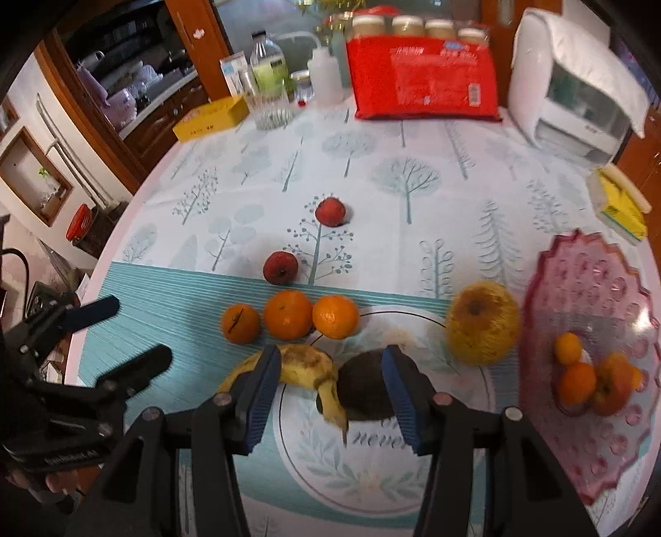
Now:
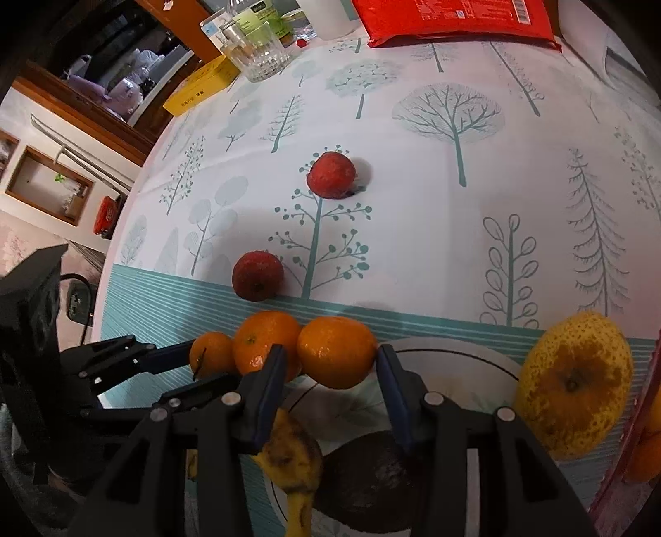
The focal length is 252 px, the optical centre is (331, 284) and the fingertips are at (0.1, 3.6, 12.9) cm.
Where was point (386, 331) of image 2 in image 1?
[364, 302]
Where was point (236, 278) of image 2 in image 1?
[269, 266]
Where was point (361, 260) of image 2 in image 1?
[347, 263]
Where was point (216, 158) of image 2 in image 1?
[232, 187]
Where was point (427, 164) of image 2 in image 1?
[388, 210]
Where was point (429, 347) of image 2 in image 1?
[389, 310]
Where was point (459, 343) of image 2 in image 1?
[407, 308]
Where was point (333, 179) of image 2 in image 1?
[333, 214]
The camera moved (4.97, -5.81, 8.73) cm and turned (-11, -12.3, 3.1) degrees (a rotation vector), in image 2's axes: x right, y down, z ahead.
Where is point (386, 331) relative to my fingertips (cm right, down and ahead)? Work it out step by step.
Match in image 1: (364, 302)
Lens distortion: small
With the camera's turn undone = (364, 302) rotated by (11, 12.3, -3.1) degrees = (422, 249)
Shift in y = 249 - 331 = -82 px
Pixels from centre = 249 - 284 = -35 px
Depth = (focal length * move down - pixels from centre * move ahead) / shift = (252 * (-5.81) - (-35) * 8.73) / (-82) = (-1464.12 - (-305.55)) / (-82) = -1158.57 / (-82) = 14.1 cm
Right of the camera: about 3.2 cm
Down from the camera: about 2.7 cm
Offset = (right, down, depth) - fingertips = (3.2, 2.7, 14.1) - (0.1, 3.6, 12.9) = (3.1, -0.9, 1.2) cm
Between the fingers? maybe
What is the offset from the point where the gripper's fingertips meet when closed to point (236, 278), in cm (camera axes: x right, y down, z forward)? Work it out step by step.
Match in image 1: (269, 266)
Lens distortion: small
With the camera's turn undone = (269, 266) rotated by (11, 12.3, -3.1) degrees = (321, 219)
Shift in x = 321 - 236 = 85 px
Pixels from centre = 321 - 331 = -10 px
Depth = (focal length * move right - pixels from centre * move ahead) / shift = (252 * 4.97 - (-10) * 8.73) / 85 = (1252.44 - (-87.3)) / 85 = 1339.74 / 85 = 15.8 cm
Right of the camera: about -6.2 cm
Down from the camera: about -0.4 cm
Offset = (right, down, depth) - fingertips = (-6.2, -0.4, 15.8) - (0.1, 3.6, 12.9) = (-6.3, -4.0, 2.9) cm
Between the fingers? no
